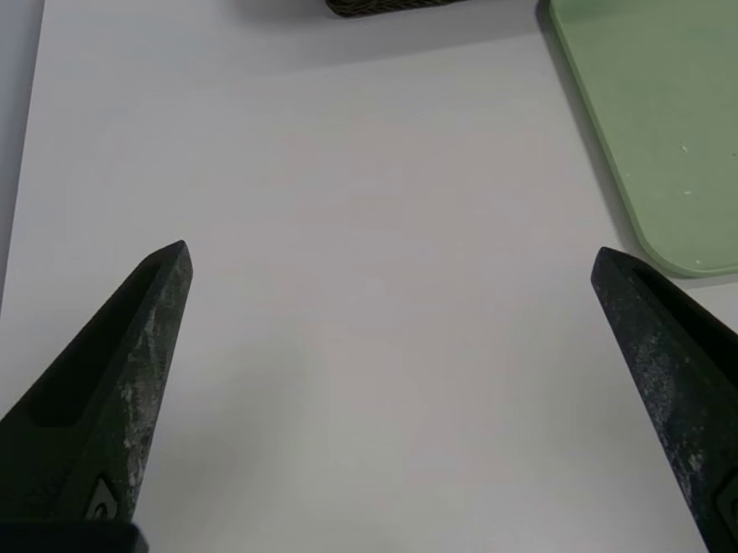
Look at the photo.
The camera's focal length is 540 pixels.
Question: From where the camera sits, does the surface at column 379, row 101 lie nearer than the surface at column 680, row 261?
a) Yes
b) No
Answer: b

Question: Camera-wise, the surface at column 719, row 236 or the surface at column 594, row 21, which is closer?
a) the surface at column 719, row 236
b) the surface at column 594, row 21
Answer: a

Question: Give the 3D distance separating the surface at column 379, row 101 and the surface at column 719, row 236.
a) 6.1 centimetres
b) 3.0 centimetres
c) 12.3 centimetres
d) 24.7 centimetres
Answer: d

Question: Depth reading at the surface at column 530, row 518?
a) 29.2 centimetres
b) 9.0 centimetres
c) 16.2 centimetres
Answer: a

Question: Roughly how far is the surface at column 594, row 21 from the surface at column 213, row 59 in the actual scene?
a) 16.6 centimetres
b) 30.3 centimetres
Answer: b

Question: The surface at column 213, row 59 — depth?
a) 43.5 centimetres
b) 20.4 centimetres
c) 14.0 centimetres
d) 29.8 centimetres
Answer: a

